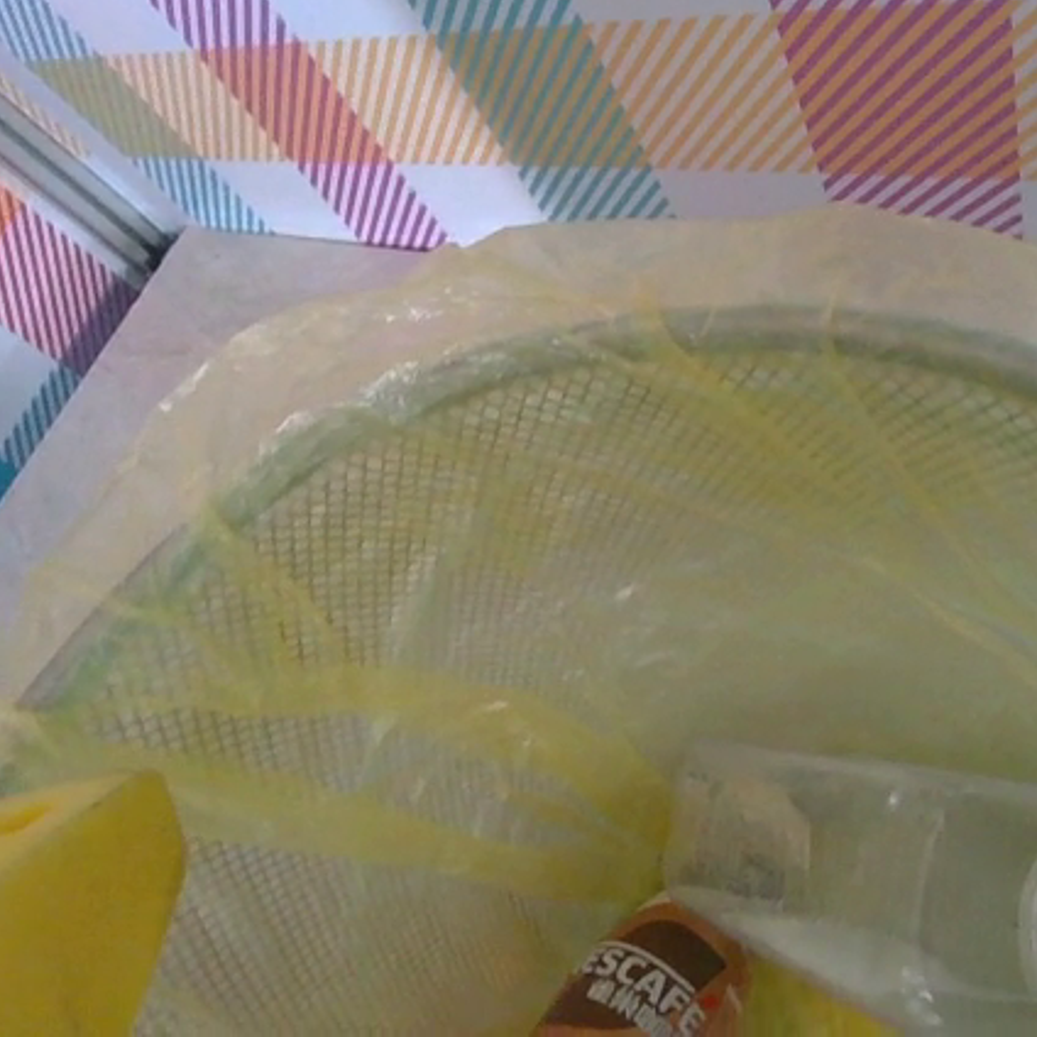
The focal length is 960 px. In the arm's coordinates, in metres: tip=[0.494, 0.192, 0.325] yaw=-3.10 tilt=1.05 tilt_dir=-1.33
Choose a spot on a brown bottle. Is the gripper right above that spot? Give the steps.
Brown bottle: at (664, 977)
Where the gripper would land: (888, 962)
Offset right in the picture ~ -0.072 m
Offset up in the picture ~ 0.001 m
Picture right, in the arm's axes = (cos(yaw), sin(yaw)) = (cos(-3.10), sin(-3.10)) = (-0.999, -0.042)
Picture up, in the arm's axes = (-sin(yaw), cos(yaw)) = (0.042, -0.999)
Move = offset right * picture right + offset up * picture up = -0.072 * (-0.999, -0.042) + 0.001 * (0.042, -0.999) = (0.072, 0.002) m
Goal = tip + move = (0.494, 0.192) + (0.072, 0.002) = (0.566, 0.194) m
Distance to move = sqrt(0.072**2 + 0.002**2) = 0.072 m
Lined up (within 0.02 m)? 0.072 >= 0.02, so no
